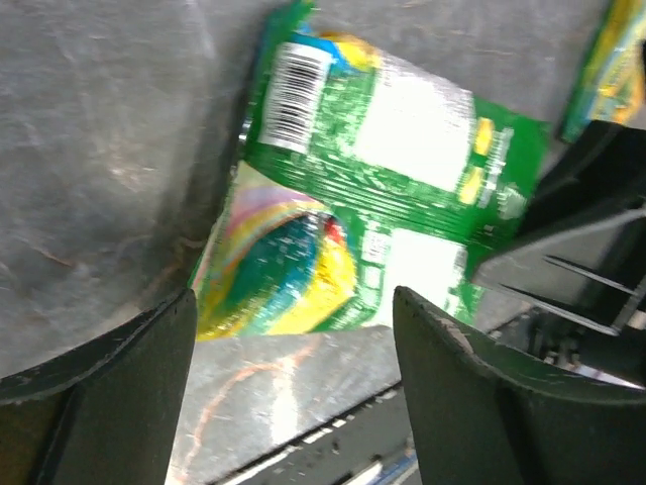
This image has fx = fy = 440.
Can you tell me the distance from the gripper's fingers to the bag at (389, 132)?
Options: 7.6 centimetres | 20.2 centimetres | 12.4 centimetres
7.6 centimetres
